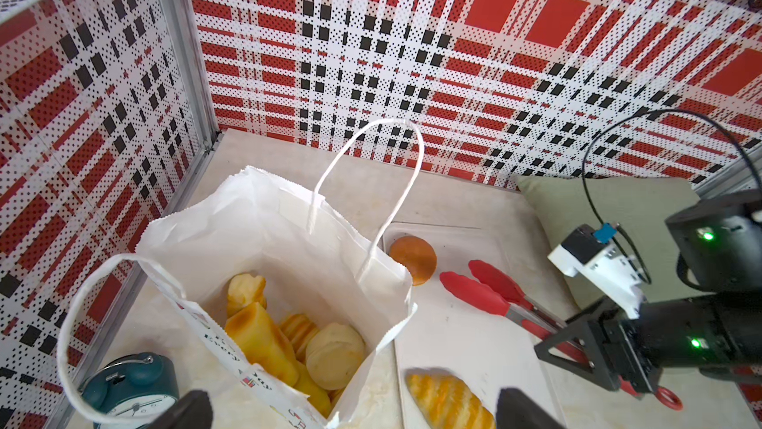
Q1. By how much should the gripper move forward to bring its tips level with the striped croissant, in centimeters?
A1. Estimated 20.8 centimeters.

Q2. How far vertically does the striped croissant sit from the gripper's forward line, in the gripper's own frame, in centimeters?
A2. Just 30.1 centimeters down.

Q3. gap between jaw tips and the white paper bag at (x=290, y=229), in centimeters?
A3. Close to 26.4 centimeters.

Q4. how far left-right is the striped croissant relative to the hand
Answer in centimeters.
A4. It's 14.0 centimeters right.

